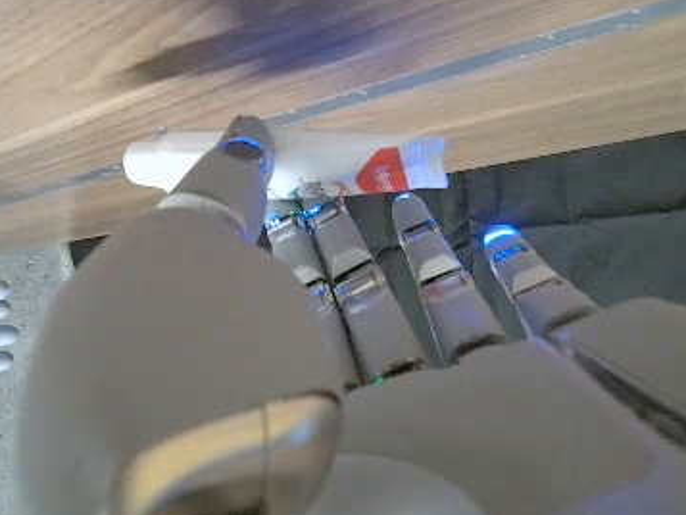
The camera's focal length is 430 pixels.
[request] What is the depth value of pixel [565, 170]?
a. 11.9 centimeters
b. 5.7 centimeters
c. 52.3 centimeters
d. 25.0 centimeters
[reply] c
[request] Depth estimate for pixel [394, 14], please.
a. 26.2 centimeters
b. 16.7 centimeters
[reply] b
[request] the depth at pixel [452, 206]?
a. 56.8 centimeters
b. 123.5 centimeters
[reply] a
